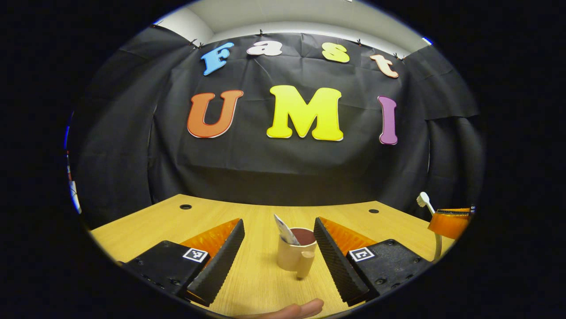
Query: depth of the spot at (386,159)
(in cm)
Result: 58.6 cm.
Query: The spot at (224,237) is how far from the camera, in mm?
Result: 98 mm.
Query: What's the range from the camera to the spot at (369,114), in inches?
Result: 22.4 in.
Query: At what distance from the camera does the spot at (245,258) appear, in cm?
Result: 22.7 cm.
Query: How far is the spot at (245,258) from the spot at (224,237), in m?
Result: 0.204 m.
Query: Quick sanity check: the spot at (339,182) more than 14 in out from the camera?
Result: Yes.
